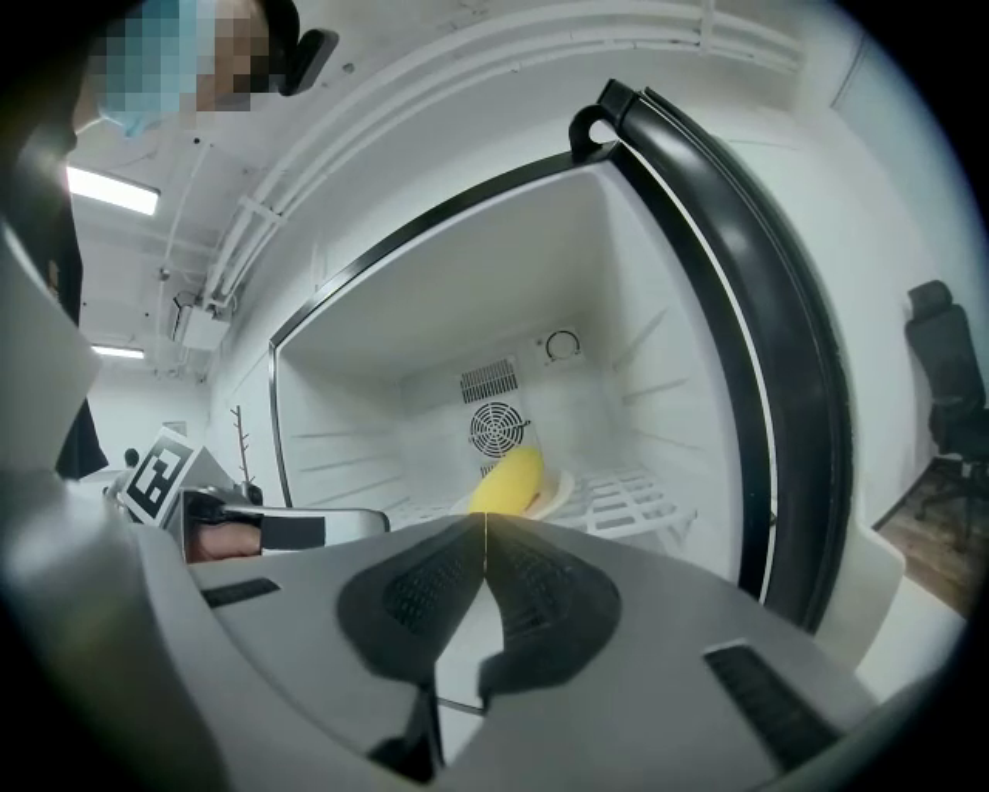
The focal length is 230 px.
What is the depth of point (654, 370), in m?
0.152
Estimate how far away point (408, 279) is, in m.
0.182
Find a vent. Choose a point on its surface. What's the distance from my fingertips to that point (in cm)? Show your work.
Where the fingertips would meet: pixel (477, 509), depth ≈ 10.7 cm
Vent: pixel (489, 381), depth ≈ 34.9 cm
Ahead = object depth − fingertip depth = 34.9 − 10.7 = 24.2 cm
Right of the fingertips ≈ 0.2 cm
Down from the fingertips ≈ -8.1 cm
Distance = √(ahead² + right² + down²) = √(24.2² + 0.2² + (-8.1)²) = 25.5 cm
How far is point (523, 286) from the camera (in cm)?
22.9
